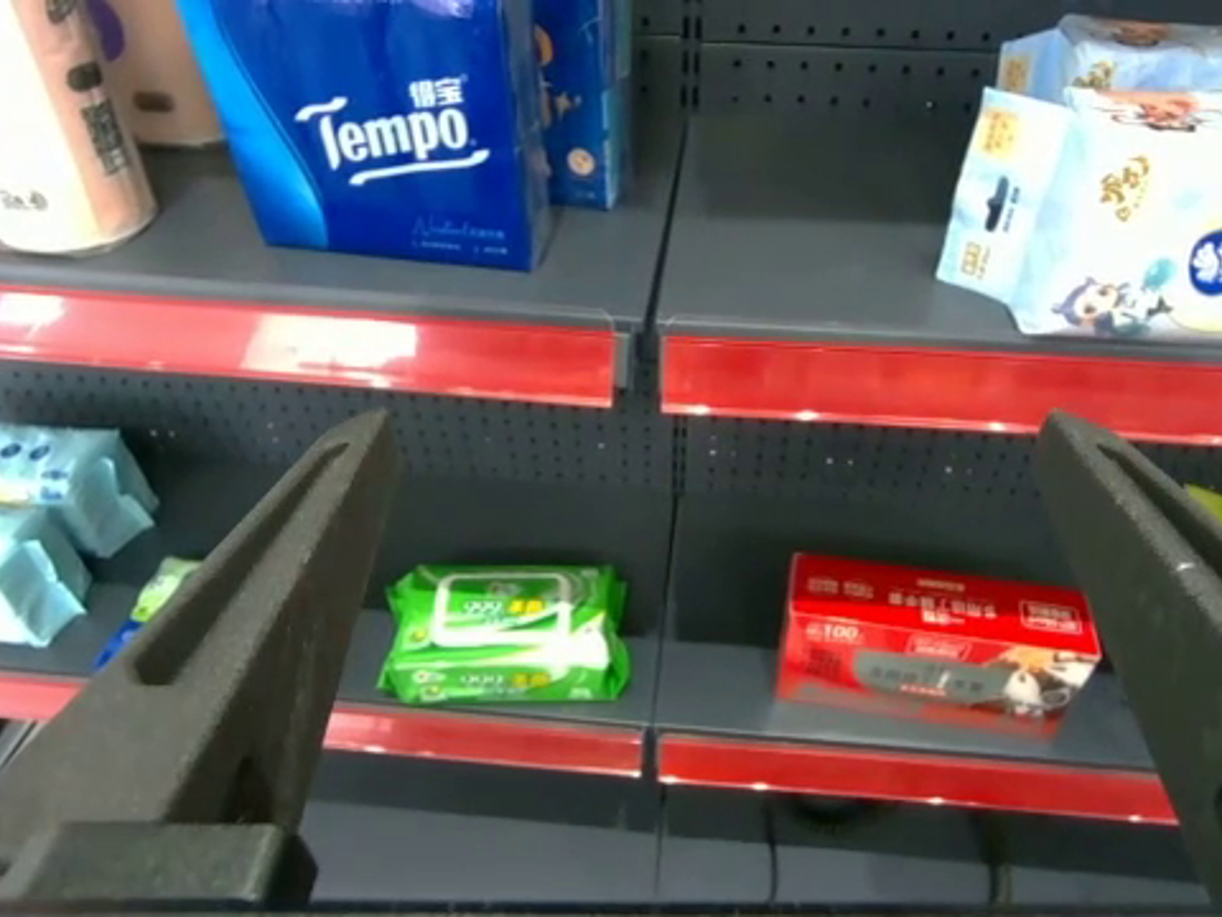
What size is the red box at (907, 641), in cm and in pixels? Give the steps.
Actual size ≈ 23.2 cm
Edge pixels: (786, 624), (1094, 668)
Apparent size = √((1094 − 786)² + (668 − 624)²) = 311 px
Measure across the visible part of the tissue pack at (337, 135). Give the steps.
Actual size ≈ 15.8 cm
Edge pixels: (227, 135), (538, 135)
Apparent size = 538 − 227 = 311 px
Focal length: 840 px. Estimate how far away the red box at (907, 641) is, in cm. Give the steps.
Distance from the camera = focal length × actual size / apparent size = 840 × 23.2 / 311 = 62.7 cm
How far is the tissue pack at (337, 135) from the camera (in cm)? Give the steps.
Distance from the camera = focal length × actual size / apparent size = 840 × 15.8 / 311 = 42.7 cm
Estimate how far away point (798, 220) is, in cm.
50.6
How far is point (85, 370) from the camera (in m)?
0.817
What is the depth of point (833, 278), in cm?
45.5
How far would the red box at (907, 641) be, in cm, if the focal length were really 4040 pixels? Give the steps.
Distance from the camera = focal length × actual size / apparent size = 4040 × 23.2 / 311 = 301.4 cm
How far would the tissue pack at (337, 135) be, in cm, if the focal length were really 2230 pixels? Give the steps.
Distance from the camera = focal length × actual size / apparent size = 2230 × 15.8 / 311 = 113.3 cm
